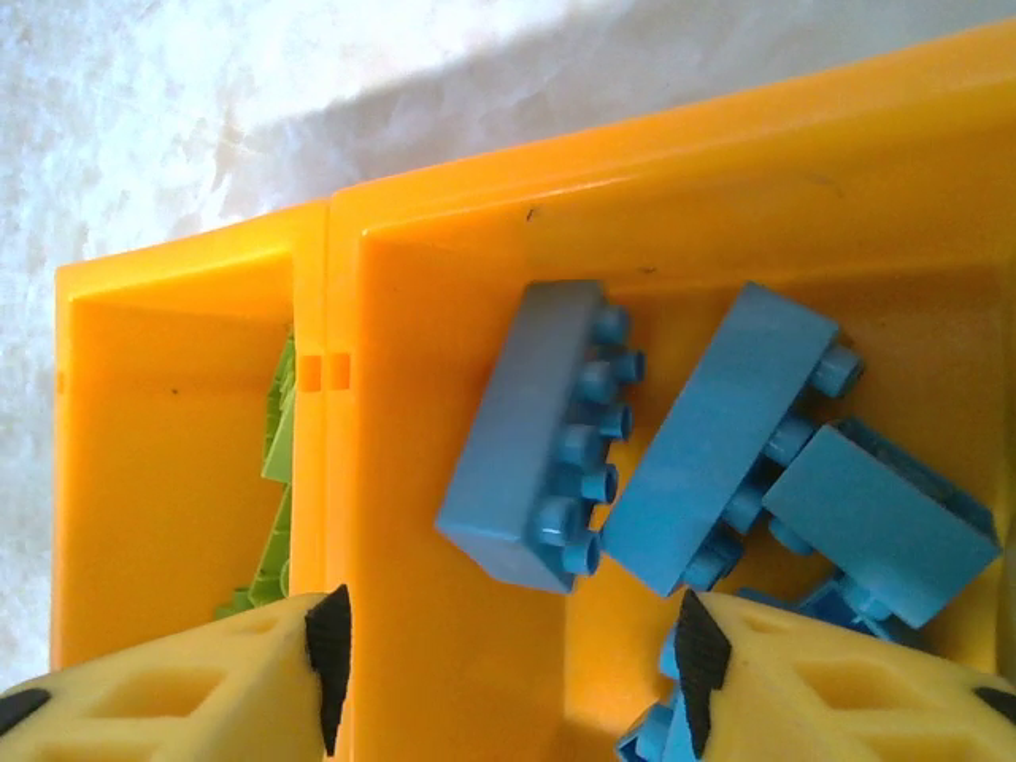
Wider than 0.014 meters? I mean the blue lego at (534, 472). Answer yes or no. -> Yes
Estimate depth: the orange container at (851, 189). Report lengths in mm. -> 88 millimeters
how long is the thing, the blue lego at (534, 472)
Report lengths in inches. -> 2.5 inches
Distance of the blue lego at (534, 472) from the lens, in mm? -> 123 millimeters
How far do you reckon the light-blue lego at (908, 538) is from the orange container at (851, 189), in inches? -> 2.3 inches
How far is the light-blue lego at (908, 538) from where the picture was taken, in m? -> 0.103 meters
